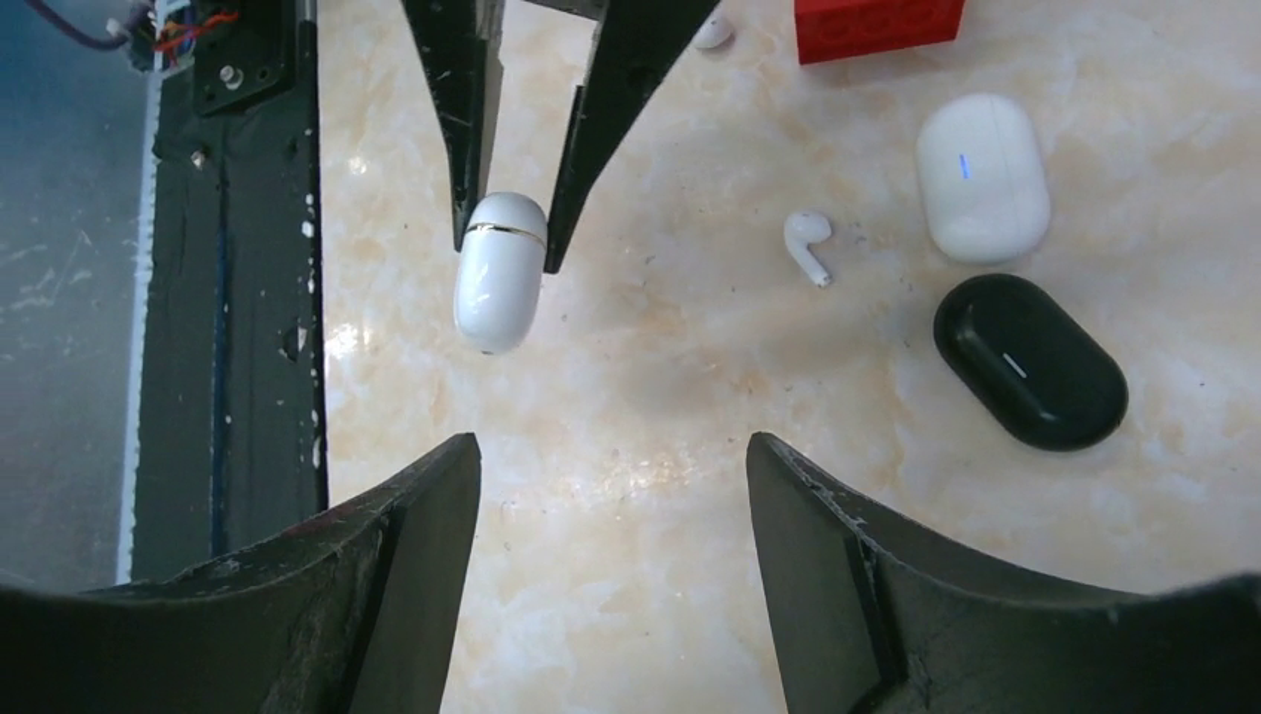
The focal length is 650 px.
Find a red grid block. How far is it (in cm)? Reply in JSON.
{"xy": [860, 36], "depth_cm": 26.7}
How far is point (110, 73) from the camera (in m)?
0.436
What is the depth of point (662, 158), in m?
0.296
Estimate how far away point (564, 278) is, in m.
0.297
